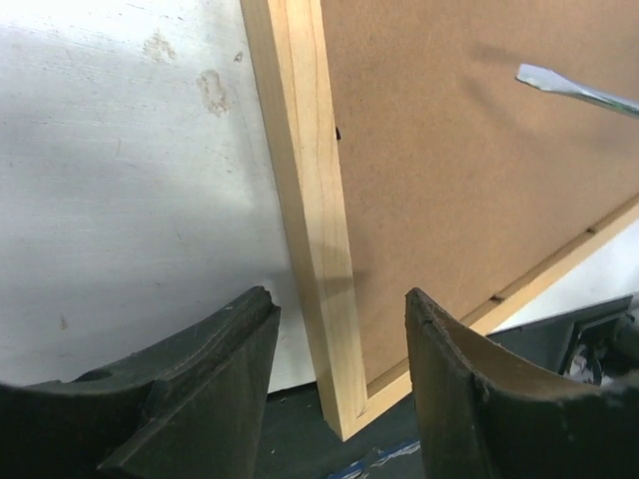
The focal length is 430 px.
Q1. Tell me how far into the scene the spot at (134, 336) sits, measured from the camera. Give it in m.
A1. Somewhere near 0.131m.

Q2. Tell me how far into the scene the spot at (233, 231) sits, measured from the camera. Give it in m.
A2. Somewhere near 0.137m.

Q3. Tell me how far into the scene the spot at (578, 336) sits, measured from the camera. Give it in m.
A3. Somewhere near 0.346m.

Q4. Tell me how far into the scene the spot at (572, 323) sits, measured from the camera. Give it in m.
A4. Somewhere near 0.340m.

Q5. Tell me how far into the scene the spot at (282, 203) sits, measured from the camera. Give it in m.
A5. Somewhere near 0.142m.

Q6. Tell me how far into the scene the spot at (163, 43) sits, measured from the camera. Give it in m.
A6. Somewhere near 0.108m.

